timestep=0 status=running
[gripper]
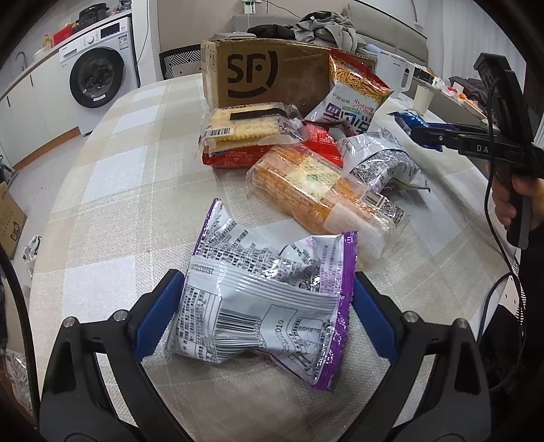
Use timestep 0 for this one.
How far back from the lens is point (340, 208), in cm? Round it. 13 cm.
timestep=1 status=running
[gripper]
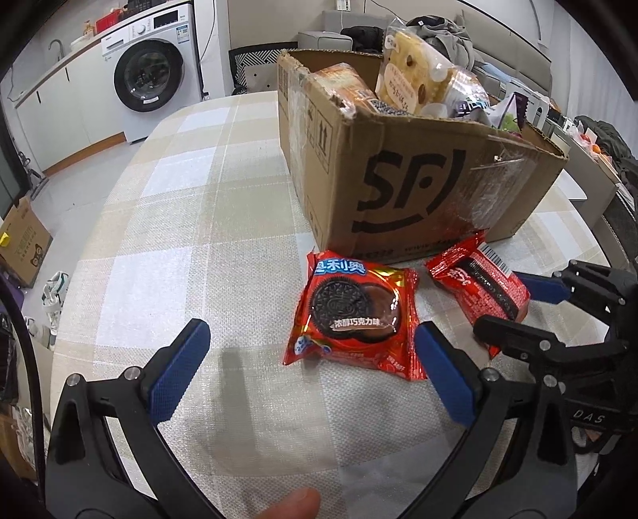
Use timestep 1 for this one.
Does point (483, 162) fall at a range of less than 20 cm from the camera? Yep.
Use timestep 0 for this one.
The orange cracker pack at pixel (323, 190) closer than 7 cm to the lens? Nope.
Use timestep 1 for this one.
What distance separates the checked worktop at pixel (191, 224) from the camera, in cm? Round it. 19 cm.
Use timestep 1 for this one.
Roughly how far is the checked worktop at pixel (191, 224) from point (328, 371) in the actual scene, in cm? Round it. 16 cm.
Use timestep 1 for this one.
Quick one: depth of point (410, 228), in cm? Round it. 15 cm.
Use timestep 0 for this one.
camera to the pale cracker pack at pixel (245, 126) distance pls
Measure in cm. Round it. 18 cm.
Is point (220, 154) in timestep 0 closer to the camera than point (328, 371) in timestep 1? Nope.
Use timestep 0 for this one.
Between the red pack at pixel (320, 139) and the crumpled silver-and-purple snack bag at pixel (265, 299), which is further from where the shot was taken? The red pack.
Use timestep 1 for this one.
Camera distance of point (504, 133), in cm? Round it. 10 cm.
